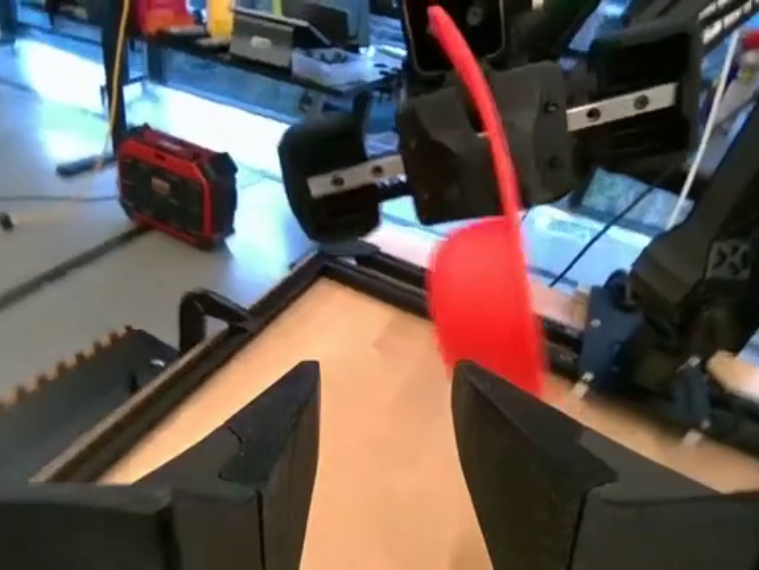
Check the distance from my fingertips to the red measuring cup located at <481, 293>. -> It measures 5.8 cm.
